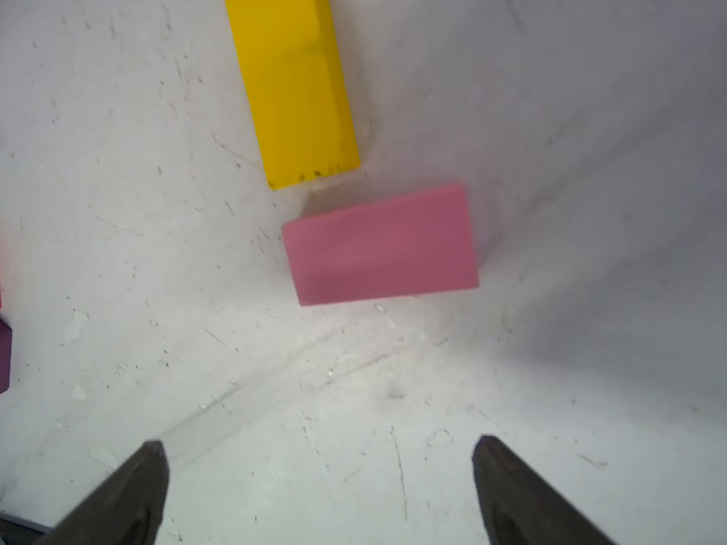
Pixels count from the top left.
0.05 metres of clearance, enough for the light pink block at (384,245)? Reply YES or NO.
YES
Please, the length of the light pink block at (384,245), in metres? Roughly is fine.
0.06 metres
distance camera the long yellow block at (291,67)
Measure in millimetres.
108 millimetres
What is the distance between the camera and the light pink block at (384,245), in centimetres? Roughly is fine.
11 centimetres
